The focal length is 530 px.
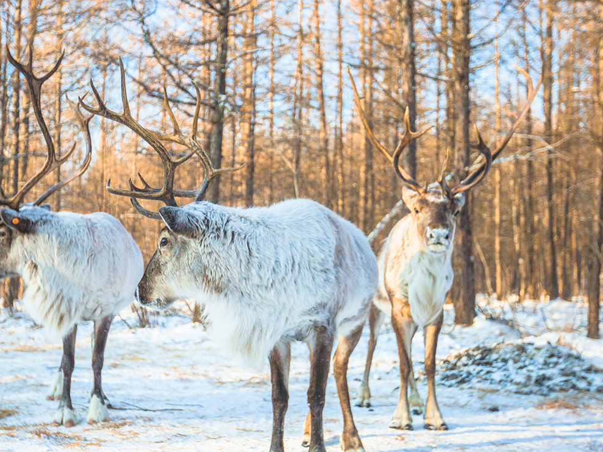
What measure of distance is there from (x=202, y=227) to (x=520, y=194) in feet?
78.0

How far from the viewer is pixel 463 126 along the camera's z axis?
987 centimetres

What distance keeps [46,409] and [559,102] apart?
21.6 meters

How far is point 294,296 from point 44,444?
2398 mm

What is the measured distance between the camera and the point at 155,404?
5.82 m

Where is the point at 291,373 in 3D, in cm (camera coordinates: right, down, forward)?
(-16, 219, 781)

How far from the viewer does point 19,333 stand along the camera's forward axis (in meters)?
10.9

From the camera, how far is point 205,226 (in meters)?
3.64

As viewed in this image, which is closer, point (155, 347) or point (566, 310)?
point (155, 347)

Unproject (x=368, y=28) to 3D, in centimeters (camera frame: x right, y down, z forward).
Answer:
(239, -714, 1937)

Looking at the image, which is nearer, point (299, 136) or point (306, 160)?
point (299, 136)

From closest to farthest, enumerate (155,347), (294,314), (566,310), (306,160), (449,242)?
1. (294,314)
2. (449,242)
3. (155,347)
4. (566,310)
5. (306,160)

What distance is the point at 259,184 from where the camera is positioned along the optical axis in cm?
2078

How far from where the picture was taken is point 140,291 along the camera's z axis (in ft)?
12.5

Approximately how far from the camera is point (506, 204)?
26462 mm

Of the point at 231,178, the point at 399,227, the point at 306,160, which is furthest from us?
the point at 306,160

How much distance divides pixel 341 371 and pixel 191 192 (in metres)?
1.97

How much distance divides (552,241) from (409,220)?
13723 mm

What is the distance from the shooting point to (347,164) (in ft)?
84.5

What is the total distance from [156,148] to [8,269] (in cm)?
276

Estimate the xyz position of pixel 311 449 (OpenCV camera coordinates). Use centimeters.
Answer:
(6, 146, 344)

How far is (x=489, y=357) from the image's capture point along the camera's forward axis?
7.17 meters
